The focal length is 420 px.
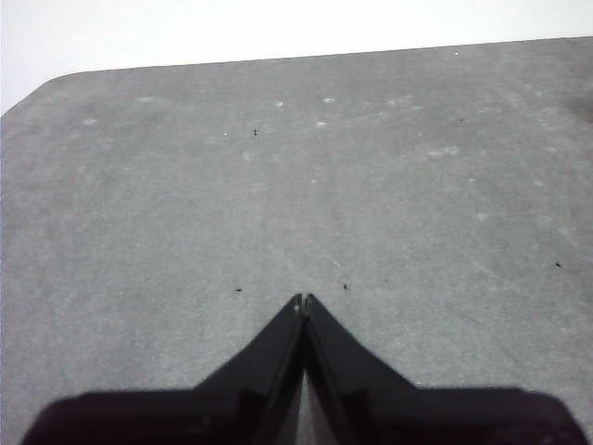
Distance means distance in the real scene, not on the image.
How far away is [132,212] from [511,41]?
2.076 feet

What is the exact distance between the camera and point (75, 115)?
21.12 inches

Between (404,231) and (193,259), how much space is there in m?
0.159

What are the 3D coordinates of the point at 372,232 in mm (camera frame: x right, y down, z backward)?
(53, 7, -321)

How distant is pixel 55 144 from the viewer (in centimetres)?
47.1

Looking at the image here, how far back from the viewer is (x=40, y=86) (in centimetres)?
68.0

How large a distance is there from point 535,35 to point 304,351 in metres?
0.743

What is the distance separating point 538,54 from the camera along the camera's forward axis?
615 millimetres

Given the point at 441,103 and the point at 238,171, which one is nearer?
the point at 238,171

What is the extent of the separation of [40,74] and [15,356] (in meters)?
0.587

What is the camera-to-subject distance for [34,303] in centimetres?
28.1

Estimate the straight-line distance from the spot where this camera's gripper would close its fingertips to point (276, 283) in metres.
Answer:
0.153

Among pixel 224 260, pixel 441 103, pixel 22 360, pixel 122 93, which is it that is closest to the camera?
pixel 22 360

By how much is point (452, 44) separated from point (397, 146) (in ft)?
1.157

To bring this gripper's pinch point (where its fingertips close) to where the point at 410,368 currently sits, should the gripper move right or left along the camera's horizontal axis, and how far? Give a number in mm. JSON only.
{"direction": "right", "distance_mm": 58}

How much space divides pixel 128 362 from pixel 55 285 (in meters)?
0.097

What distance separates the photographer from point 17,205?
377mm

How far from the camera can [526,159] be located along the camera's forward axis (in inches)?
15.39

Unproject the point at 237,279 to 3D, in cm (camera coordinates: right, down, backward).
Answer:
(-4.5, 3.9, -28.8)

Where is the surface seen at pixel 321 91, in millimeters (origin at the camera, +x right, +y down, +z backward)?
(24, -174, -555)

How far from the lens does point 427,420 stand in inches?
2.06

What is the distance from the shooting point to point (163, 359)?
0.242 metres

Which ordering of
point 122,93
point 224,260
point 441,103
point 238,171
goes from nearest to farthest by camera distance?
point 224,260 < point 238,171 < point 441,103 < point 122,93

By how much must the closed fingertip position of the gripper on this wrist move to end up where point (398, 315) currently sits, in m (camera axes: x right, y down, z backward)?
(0.058, 0.030, -0.124)

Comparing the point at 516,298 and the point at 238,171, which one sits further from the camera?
the point at 238,171

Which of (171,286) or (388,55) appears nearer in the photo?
(171,286)

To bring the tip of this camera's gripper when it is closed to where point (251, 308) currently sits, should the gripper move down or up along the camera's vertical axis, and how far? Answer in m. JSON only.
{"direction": "down", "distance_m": 0.027}
